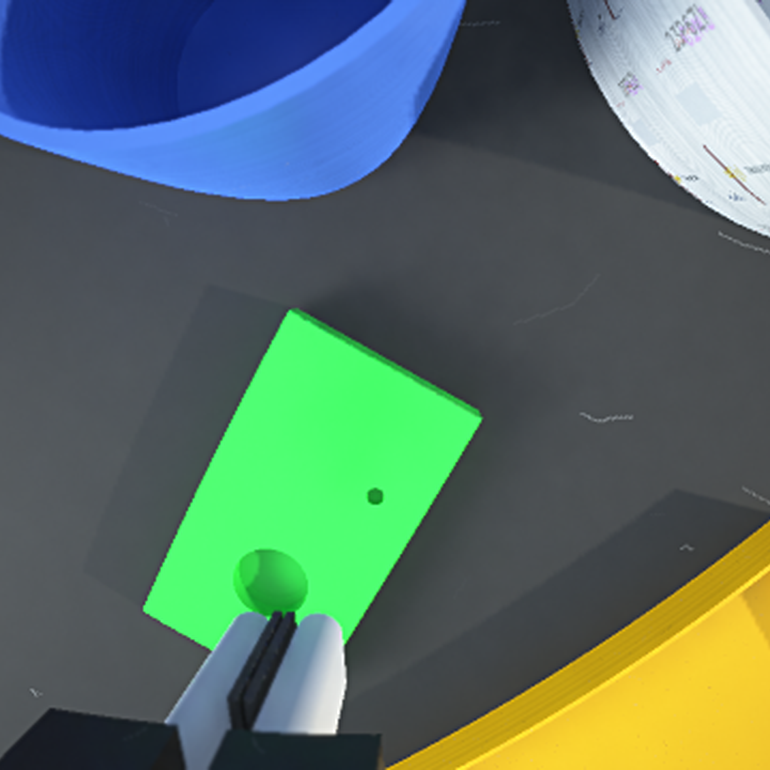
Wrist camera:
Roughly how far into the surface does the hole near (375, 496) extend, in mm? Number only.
4

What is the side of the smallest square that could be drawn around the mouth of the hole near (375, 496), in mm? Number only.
5

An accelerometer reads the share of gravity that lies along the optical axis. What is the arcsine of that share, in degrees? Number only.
81

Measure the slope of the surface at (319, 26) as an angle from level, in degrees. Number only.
0

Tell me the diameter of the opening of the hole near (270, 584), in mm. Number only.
24

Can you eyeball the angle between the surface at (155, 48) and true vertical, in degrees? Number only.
7

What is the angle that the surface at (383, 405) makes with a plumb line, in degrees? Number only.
90

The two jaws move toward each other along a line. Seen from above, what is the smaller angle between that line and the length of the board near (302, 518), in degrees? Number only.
59

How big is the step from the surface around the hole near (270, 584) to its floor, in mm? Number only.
8

